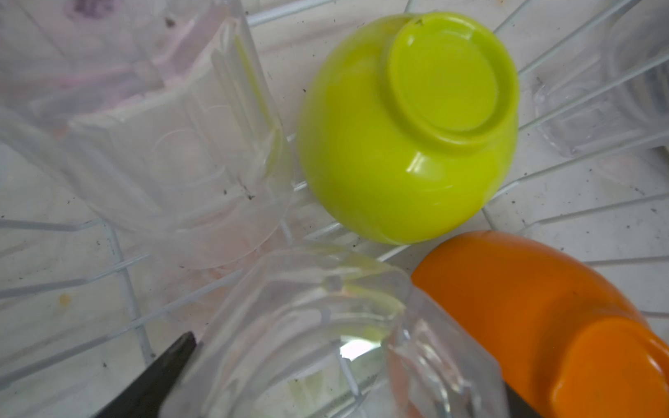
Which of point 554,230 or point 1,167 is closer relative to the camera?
point 1,167

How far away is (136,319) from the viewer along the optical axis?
0.147 m

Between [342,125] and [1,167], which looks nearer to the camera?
[342,125]

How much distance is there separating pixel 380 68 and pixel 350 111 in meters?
0.018

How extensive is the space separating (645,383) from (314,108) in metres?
0.153

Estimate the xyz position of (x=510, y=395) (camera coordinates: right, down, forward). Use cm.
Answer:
(4.7, 4.7, 8.0)

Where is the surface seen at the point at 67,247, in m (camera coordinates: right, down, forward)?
(-0.147, 0.020, 0.145)

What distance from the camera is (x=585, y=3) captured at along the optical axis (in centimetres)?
23.9

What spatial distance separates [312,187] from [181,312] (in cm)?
9.8

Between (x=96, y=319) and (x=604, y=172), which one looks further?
(x=604, y=172)

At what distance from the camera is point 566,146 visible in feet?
0.689

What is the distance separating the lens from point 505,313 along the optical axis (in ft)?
0.363

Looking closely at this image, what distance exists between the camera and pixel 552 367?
0.100 m

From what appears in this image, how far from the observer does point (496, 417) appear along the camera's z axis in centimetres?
7.8

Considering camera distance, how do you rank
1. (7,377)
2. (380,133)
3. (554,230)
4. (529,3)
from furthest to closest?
1. (529,3)
2. (554,230)
3. (7,377)
4. (380,133)

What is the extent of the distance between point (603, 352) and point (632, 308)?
2.7cm

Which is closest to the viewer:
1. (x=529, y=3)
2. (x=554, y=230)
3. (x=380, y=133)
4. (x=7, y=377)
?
(x=380, y=133)

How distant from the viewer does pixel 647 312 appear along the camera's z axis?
0.190 meters

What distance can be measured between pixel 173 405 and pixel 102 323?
0.370 feet

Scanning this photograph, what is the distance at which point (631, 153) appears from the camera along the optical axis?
22.3 cm

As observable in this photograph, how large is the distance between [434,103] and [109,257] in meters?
0.179

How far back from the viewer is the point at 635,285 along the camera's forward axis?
0.206 meters

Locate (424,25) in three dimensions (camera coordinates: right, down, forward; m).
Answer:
(0.034, -0.066, 0.105)
